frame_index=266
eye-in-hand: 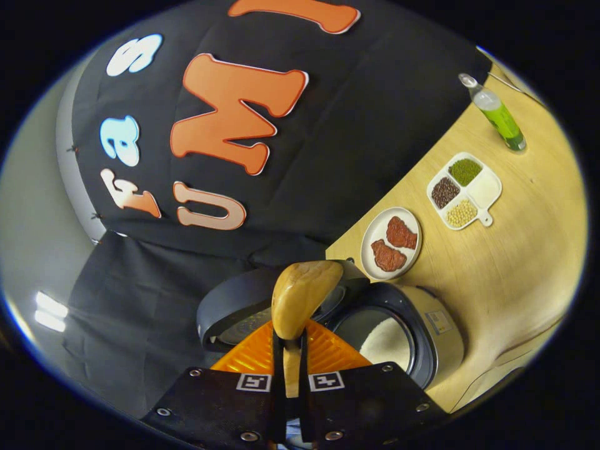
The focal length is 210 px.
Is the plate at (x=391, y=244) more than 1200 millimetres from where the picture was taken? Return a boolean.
False
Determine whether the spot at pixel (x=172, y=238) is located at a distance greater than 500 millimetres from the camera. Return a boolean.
True
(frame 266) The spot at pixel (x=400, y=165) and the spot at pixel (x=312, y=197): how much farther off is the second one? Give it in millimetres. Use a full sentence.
The distance from the camera to the spot at pixel (x=312, y=197) minus the distance to the spot at pixel (x=400, y=165) comes out to 121 millimetres.
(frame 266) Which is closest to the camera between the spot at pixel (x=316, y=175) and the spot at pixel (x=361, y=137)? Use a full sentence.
Of the spot at pixel (x=316, y=175) and the spot at pixel (x=361, y=137), nearest the camera position is the spot at pixel (x=361, y=137).
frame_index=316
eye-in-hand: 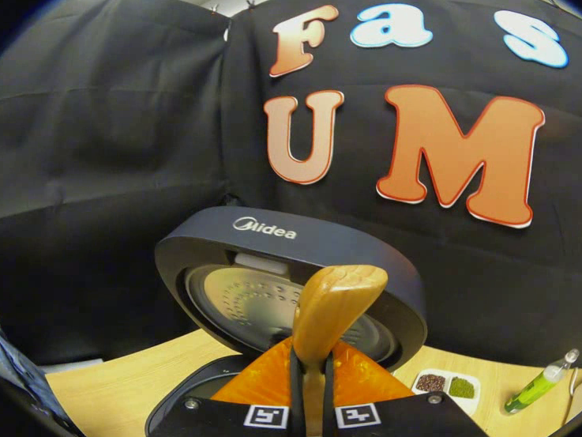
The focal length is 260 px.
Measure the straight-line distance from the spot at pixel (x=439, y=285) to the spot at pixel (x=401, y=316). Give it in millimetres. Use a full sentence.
Measured point to point, the spot at pixel (x=439, y=285) and the spot at pixel (x=401, y=316) are 496 millimetres apart.
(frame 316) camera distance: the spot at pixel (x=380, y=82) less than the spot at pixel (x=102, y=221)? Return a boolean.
True
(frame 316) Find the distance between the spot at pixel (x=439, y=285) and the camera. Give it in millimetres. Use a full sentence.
The camera is separated from the spot at pixel (x=439, y=285) by 495 millimetres.
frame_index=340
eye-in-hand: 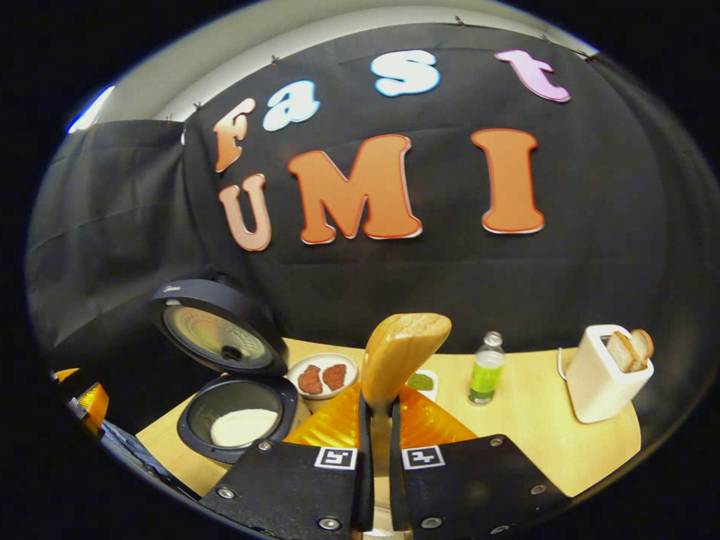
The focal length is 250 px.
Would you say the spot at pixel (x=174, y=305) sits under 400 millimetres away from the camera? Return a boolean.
True
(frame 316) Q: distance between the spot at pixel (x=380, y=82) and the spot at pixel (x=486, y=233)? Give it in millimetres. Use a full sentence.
In the real scene, the spot at pixel (x=380, y=82) and the spot at pixel (x=486, y=233) are separated by 465 millimetres, point to point.
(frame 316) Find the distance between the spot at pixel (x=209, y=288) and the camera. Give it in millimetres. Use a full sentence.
The spot at pixel (x=209, y=288) lies at roughly 195 millimetres from the camera.
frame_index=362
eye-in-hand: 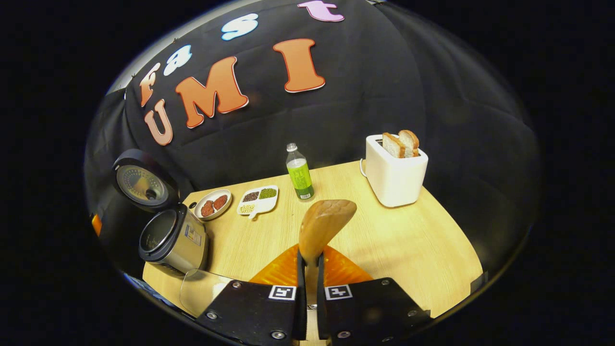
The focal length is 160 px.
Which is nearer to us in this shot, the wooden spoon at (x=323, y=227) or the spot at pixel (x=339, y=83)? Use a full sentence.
Out of the wooden spoon at (x=323, y=227) and the spot at pixel (x=339, y=83), closest to the camera is the wooden spoon at (x=323, y=227).
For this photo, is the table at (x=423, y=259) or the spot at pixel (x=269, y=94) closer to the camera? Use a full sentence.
The nearer to the camera, of the table at (x=423, y=259) and the spot at pixel (x=269, y=94), is the table at (x=423, y=259).
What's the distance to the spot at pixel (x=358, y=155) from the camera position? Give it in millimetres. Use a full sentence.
The camera is separated from the spot at pixel (x=358, y=155) by 676 millimetres.
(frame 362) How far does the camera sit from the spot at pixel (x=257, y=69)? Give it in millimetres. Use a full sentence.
The spot at pixel (x=257, y=69) has a depth from the camera of 442 millimetres.
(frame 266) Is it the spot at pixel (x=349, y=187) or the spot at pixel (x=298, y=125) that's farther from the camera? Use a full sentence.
Between the spot at pixel (x=349, y=187) and the spot at pixel (x=298, y=125), the greater distance from the camera belongs to the spot at pixel (x=349, y=187).
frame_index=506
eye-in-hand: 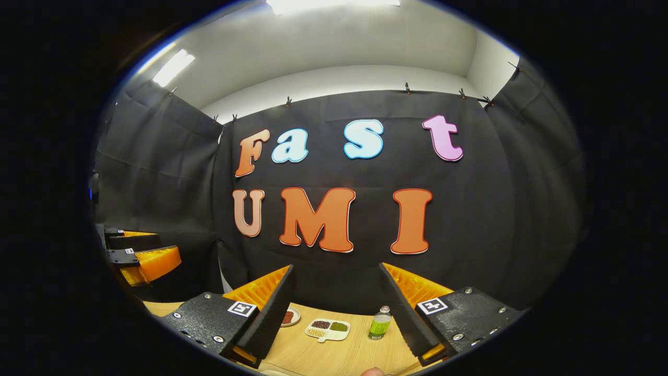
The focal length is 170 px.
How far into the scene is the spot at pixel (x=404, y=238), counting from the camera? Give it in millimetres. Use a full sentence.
In this image, the depth of the spot at pixel (x=404, y=238) is roughly 611 millimetres.
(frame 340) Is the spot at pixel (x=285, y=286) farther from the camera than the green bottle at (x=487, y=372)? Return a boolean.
True
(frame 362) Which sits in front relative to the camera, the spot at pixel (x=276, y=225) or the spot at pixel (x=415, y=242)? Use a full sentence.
Looking at the spot at pixel (x=276, y=225) and the spot at pixel (x=415, y=242), what sits nearer the lens is the spot at pixel (x=415, y=242).
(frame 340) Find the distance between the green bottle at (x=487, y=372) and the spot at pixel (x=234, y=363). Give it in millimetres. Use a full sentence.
The green bottle at (x=487, y=372) and the spot at pixel (x=234, y=363) are 475 millimetres apart.
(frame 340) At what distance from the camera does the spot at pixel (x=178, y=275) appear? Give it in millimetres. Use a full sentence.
The distance between the camera and the spot at pixel (x=178, y=275) comes out to 811 millimetres.
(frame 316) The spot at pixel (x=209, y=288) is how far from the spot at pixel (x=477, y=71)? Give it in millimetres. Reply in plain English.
Straight-line distance, the spot at pixel (x=477, y=71) to the spot at pixel (x=209, y=288): 662 millimetres.
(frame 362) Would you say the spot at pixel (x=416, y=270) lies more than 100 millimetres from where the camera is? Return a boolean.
True
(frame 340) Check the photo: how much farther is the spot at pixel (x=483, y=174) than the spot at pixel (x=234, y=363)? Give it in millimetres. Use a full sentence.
Along the optical axis, the spot at pixel (x=483, y=174) lies beyond the spot at pixel (x=234, y=363) by 93 millimetres.
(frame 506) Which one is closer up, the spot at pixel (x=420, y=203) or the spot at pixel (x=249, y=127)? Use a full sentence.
Checking the spot at pixel (x=420, y=203) against the spot at pixel (x=249, y=127), the one with less depth is the spot at pixel (x=420, y=203).
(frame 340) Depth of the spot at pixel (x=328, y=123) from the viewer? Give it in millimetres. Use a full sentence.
The distance between the lens and the spot at pixel (x=328, y=123) is 567 millimetres.
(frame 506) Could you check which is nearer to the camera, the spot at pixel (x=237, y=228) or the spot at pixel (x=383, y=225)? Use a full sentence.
Measured from the camera, the closer of the spot at pixel (x=237, y=228) and the spot at pixel (x=383, y=225) is the spot at pixel (x=383, y=225).
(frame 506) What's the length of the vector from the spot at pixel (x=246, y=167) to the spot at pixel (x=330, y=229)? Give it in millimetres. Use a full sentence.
The straight-line distance between the spot at pixel (x=246, y=167) and the spot at pixel (x=330, y=229) is 676 millimetres.
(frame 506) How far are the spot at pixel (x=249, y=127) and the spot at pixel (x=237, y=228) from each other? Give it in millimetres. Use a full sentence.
distance from the spot at pixel (x=249, y=127) to the spot at pixel (x=237, y=228) is roughly 801 millimetres
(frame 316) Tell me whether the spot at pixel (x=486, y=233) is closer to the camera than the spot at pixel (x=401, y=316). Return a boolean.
False
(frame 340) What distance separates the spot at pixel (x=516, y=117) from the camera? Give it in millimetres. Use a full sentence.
The z-distance from the camera to the spot at pixel (x=516, y=117) is 379 millimetres.
